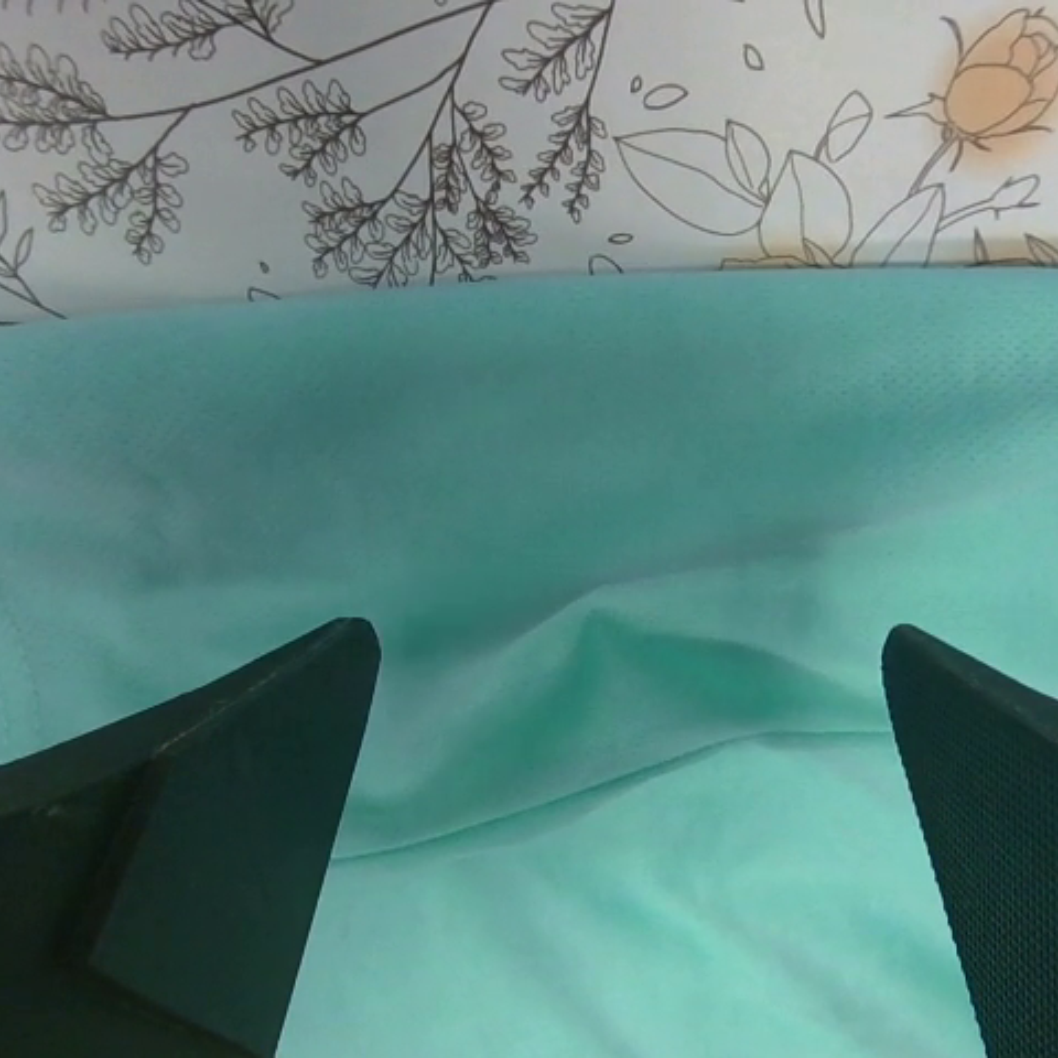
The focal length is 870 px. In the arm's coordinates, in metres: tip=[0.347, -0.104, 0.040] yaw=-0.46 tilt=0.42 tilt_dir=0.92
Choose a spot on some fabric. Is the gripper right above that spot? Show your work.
Fabric: pixel (635, 516)
Going straight down, the gripper lands at: (615, 585)
Error right in the image ≈ 0.004 m
Error up in the image ≈ 0.014 m
Image right, in the arm's axes = (cos(yaw), sin(yaw)) = (cos(-0.46), sin(-0.46)) = (0.896, -0.444)
Image up, in the arm's axes = (-sin(yaw), cos(yaw)) = (0.444, 0.896)
Move = error right × image right + error up × image up = 0.004 × (0.896, -0.444) + 0.014 × (0.444, 0.896) = (0.010, 0.011) m
Target = tip + move = (0.347, -0.104) + (0.010, 0.011) = (0.357, -0.093) m
Length of the move = √(0.010² + 0.011²) = 0.015 m
Lined up (within 0.02 m)? 0.015 < 0.02, so yes
